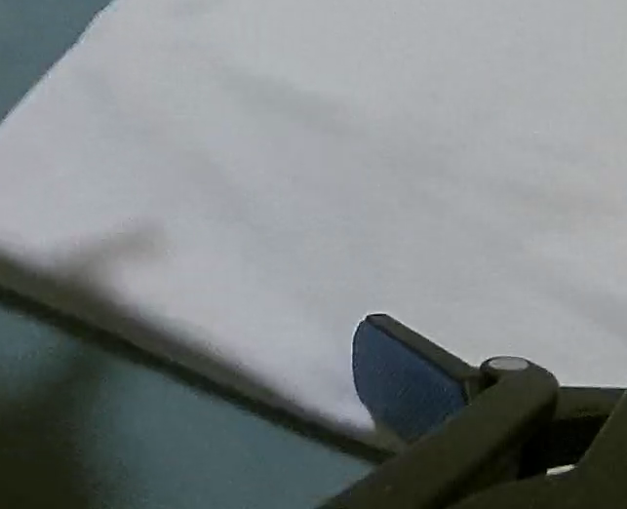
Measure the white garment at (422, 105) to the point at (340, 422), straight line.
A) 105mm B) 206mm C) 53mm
A

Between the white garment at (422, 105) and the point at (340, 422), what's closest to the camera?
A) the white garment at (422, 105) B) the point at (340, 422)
B

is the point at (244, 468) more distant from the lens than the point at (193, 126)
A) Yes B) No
B

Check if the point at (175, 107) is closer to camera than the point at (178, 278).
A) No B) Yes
A

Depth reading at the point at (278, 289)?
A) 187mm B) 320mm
A

